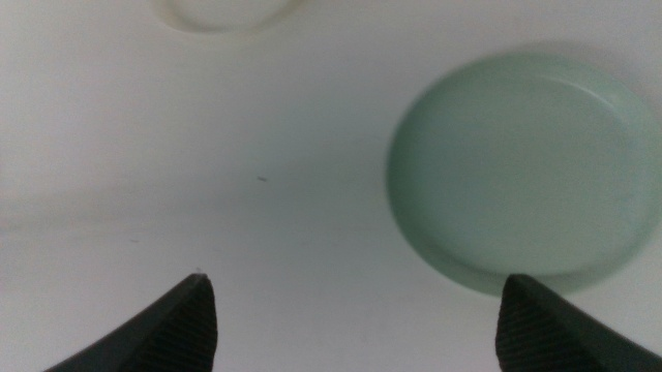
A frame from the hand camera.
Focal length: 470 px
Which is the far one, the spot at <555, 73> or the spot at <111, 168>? The spot at <111, 168> is the more distant one.
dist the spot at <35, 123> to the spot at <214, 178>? I get 0.222 m.
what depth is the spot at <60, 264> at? Somewhere near 0.405 m.
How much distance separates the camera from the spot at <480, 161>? Somewhere near 0.347 m.
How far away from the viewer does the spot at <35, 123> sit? Estimated at 0.474 m.
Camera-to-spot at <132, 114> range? Roughly 0.444 m from the viewpoint.
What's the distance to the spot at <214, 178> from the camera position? Roughly 0.394 m.
